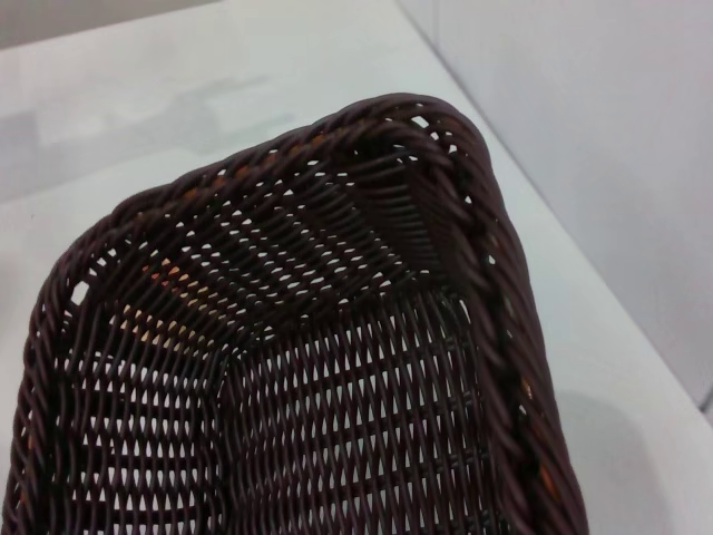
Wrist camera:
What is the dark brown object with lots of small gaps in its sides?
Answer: It is a woven basket.
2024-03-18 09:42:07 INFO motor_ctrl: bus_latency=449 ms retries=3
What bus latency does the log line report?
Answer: The log line reports a bus latency of 449 ms.
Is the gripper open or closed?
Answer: No gripper is visible
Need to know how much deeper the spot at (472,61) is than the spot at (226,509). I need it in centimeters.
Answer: Approximately 19.6 cm.
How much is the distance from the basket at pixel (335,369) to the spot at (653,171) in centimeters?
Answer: Approximately 19.8 cm.
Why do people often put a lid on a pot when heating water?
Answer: A lid keeps heat in, so the water boils sooner.
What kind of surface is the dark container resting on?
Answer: On a white surface
